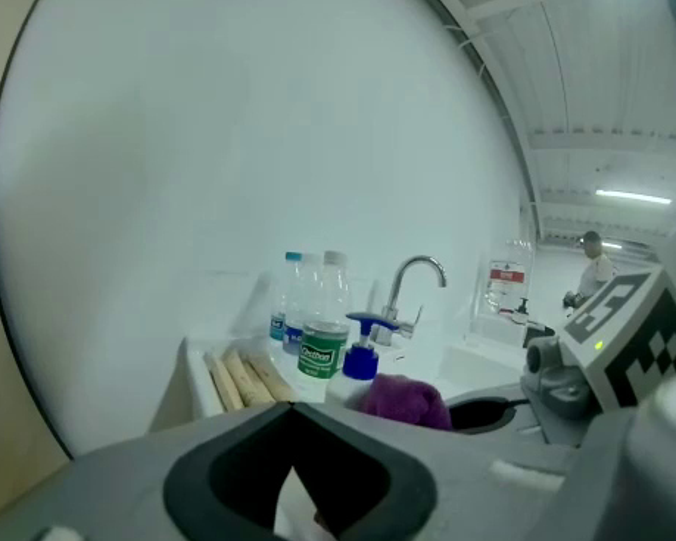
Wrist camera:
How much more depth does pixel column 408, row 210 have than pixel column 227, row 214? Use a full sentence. Along the optical axis, pixel column 408, row 210 lies beyond pixel column 227, row 214 by 36.8 cm.
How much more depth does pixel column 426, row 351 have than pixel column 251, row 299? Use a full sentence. Along the optical axis, pixel column 426, row 351 lies beyond pixel column 251, row 299 by 26.4 cm.
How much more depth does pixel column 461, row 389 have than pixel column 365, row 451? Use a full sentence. Along the optical axis, pixel column 461, row 389 lies beyond pixel column 365, row 451 by 58.8 cm.
